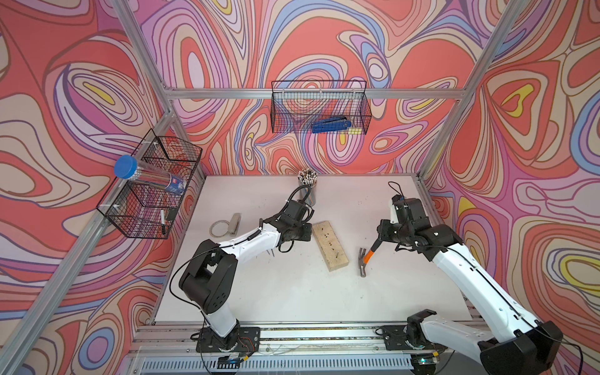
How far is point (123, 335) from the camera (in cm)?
71.0
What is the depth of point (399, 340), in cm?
74.2
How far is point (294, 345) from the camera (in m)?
0.741
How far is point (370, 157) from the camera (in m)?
1.186
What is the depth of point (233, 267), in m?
0.466
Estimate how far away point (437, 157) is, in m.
1.142
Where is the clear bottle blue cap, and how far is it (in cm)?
(127, 166), 63.0 cm
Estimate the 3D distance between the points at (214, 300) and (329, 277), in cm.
52.7
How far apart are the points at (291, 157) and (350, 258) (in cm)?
58.1
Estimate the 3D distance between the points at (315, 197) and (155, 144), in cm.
68.4
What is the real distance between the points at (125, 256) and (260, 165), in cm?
69.4
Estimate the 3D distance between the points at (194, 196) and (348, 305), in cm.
90.3
